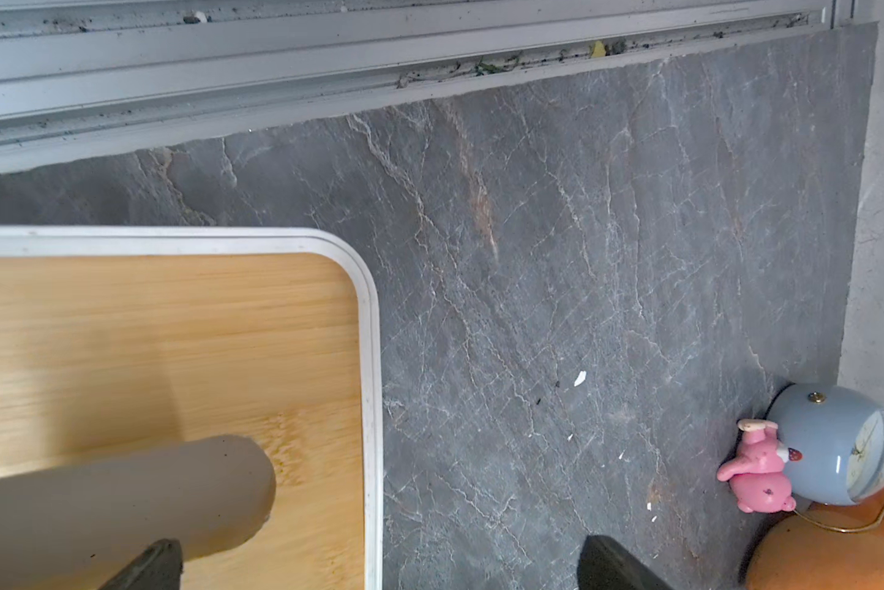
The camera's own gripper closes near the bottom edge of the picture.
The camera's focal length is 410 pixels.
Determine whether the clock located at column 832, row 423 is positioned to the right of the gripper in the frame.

Yes

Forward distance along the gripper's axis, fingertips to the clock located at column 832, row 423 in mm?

Roughly 185 mm

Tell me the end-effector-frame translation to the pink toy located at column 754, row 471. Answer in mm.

Right: 283 mm, down: 139 mm, forward: 174 mm

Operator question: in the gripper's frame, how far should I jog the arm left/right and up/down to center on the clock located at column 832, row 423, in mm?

Right: 336 mm, down: 105 mm

